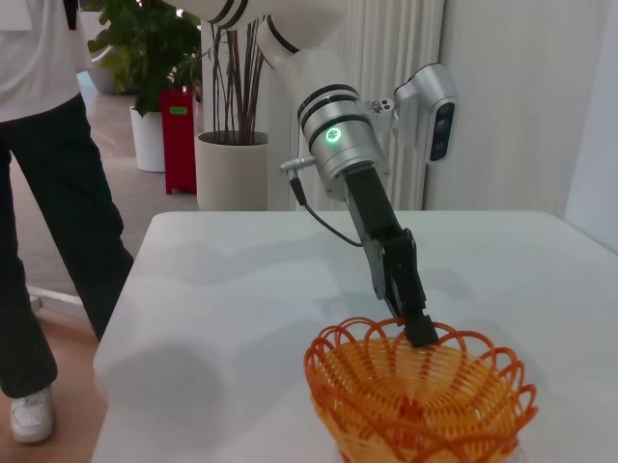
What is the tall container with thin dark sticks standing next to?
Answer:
A leafy green plant
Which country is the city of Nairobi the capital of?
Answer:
Nairobi is the capital of Kenya.
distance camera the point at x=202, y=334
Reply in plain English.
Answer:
About 1.7 ft.
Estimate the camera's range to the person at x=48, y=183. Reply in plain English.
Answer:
About 4.1 ft from the camera.
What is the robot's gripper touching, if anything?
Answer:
The rim of an orange basket
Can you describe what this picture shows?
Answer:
A robot arm reaches down to an orange woven basket at a white table, with a person standing to the left and potted plants in the background.
